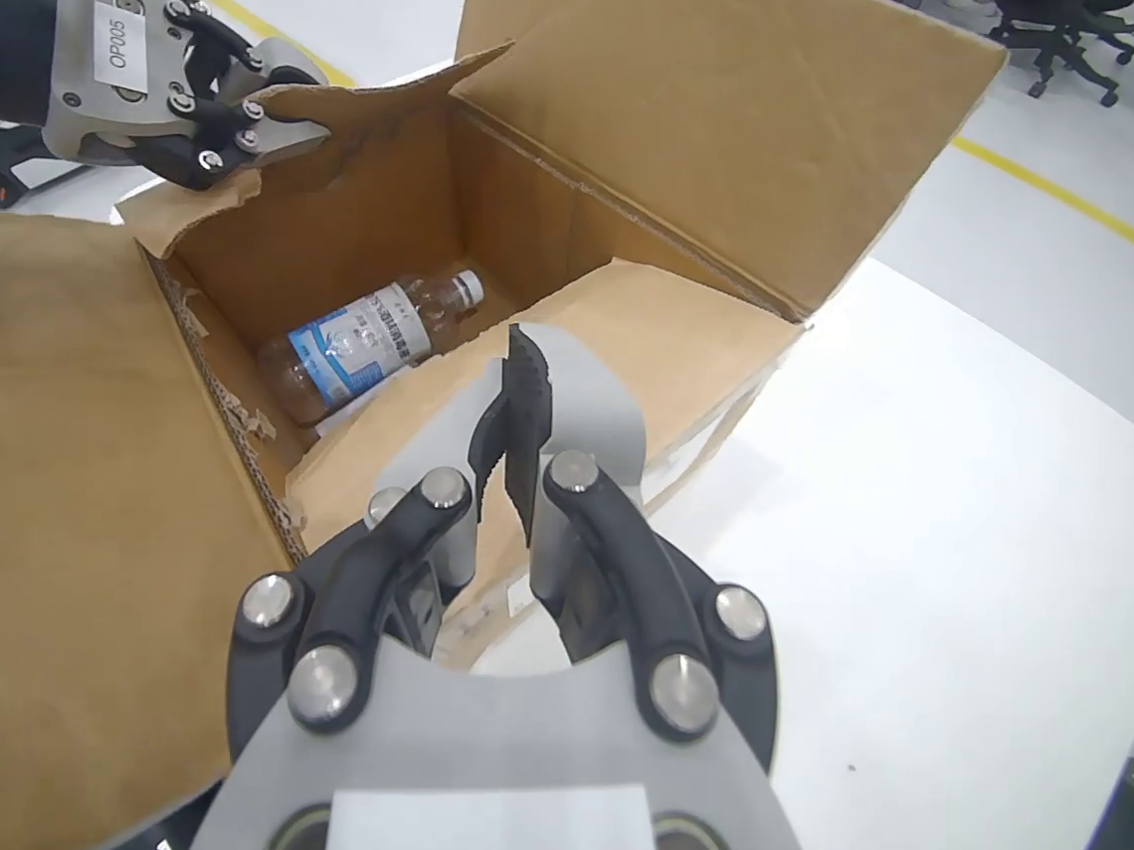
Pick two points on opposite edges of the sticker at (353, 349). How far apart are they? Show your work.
True span ≈ 8.4 cm
Edges: (309, 372), (418, 317)
Span in pixels = √((418 - 309)² + (372 - 317)²) = 122 px
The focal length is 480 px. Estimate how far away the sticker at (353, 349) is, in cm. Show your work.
Depth = focal length · true span / span in pixels = 480 · 8.4 / 122 = 33.0 cm
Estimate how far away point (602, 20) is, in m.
0.244
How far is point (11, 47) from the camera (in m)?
0.146
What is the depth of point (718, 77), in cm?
21.2
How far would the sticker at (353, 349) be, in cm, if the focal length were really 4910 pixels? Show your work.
Depth = focal length · true span / span in pixels = 4910 · 8.4 / 122 = 338.1 cm
